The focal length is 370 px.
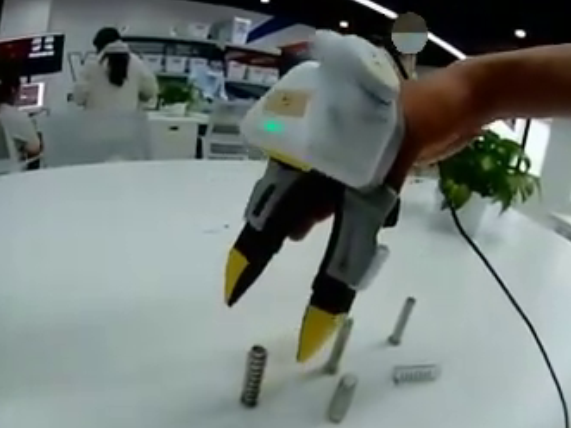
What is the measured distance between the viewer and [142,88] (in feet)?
7.72

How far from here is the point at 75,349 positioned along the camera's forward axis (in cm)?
28.5

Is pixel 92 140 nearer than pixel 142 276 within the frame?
No

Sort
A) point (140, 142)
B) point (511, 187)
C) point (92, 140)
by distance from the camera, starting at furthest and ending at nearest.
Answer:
point (140, 142) → point (92, 140) → point (511, 187)

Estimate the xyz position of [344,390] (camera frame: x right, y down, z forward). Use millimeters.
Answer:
(52, 148, 280)

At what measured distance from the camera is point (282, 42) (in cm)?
579.0

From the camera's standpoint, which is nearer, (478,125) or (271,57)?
(478,125)

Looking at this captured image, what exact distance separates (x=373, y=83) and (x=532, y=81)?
14.1cm

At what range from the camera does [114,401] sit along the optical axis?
239 mm

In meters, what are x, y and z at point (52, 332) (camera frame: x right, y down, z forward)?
(-0.236, 0.107, 0.300)

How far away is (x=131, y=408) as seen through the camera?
0.778 ft

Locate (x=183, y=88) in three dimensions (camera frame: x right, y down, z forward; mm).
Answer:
(-1033, -1376, 3634)

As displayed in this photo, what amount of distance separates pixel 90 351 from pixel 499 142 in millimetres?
951

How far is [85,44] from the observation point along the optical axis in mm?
4677

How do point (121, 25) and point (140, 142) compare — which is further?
point (121, 25)

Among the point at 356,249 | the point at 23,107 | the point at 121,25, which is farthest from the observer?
the point at 121,25

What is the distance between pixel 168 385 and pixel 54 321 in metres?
0.16

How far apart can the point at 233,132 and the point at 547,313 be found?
2.81m

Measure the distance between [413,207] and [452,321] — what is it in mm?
675

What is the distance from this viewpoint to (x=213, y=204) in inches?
29.85

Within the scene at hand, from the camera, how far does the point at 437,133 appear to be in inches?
8.53

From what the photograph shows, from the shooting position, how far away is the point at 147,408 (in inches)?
9.50

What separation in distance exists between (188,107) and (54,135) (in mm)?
2737
